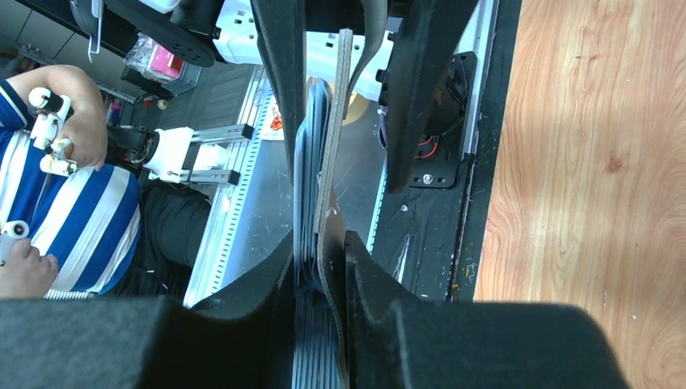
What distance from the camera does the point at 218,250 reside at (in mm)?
738

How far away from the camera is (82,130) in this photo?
844 mm

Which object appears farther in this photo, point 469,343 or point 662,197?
point 662,197

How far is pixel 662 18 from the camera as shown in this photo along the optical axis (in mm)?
357

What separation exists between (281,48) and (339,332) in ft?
0.299

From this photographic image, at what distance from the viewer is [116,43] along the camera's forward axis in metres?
3.405

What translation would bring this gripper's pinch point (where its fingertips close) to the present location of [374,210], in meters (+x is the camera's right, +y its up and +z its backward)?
(0.057, -0.006, -0.361)

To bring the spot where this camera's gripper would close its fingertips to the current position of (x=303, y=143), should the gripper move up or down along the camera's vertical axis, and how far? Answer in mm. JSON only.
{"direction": "up", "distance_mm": 34}

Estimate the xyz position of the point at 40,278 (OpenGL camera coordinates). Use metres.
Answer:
(-0.749, -0.214, -0.862)

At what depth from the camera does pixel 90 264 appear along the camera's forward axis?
933mm

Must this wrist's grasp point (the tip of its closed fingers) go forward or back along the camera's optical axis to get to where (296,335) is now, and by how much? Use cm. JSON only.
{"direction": "back", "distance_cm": 4.2}

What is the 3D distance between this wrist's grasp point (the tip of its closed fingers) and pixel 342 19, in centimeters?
10.0

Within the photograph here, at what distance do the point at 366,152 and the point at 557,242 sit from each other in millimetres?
294

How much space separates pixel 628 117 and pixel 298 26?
38.8 cm

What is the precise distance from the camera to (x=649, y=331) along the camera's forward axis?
0.294m

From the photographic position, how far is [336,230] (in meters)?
0.114

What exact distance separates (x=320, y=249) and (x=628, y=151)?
0.381 metres

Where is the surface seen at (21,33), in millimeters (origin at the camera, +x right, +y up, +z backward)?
(-2940, 1465, -3196)

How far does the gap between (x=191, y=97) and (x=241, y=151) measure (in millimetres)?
2827

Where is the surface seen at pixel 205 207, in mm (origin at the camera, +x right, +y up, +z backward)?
(-350, -40, -902)

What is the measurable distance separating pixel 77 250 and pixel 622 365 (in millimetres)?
1120

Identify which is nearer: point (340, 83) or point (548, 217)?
point (340, 83)

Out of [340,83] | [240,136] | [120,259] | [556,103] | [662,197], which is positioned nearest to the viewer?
[340,83]

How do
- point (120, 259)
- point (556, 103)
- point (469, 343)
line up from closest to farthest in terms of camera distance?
point (469, 343) → point (556, 103) → point (120, 259)

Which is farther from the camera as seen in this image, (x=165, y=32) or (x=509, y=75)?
(x=509, y=75)

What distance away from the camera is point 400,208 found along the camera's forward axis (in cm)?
48.4

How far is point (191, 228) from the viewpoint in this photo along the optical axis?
88.4 centimetres
